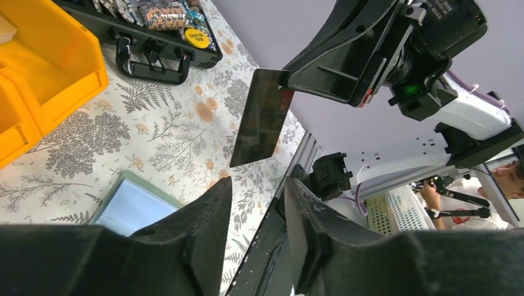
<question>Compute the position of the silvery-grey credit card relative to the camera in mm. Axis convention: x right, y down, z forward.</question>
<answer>[4, -38, 213]</answer>
